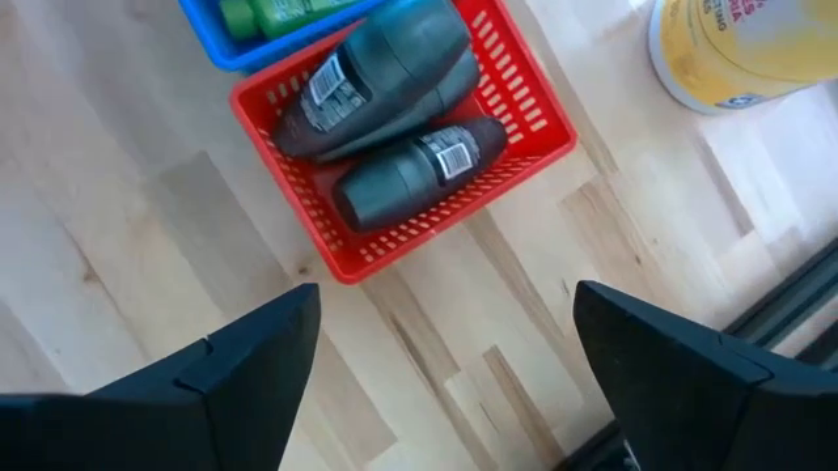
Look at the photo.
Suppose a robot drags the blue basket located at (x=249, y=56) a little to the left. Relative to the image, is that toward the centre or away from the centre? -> Away from the centre
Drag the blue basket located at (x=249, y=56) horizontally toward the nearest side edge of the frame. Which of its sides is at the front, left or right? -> Left
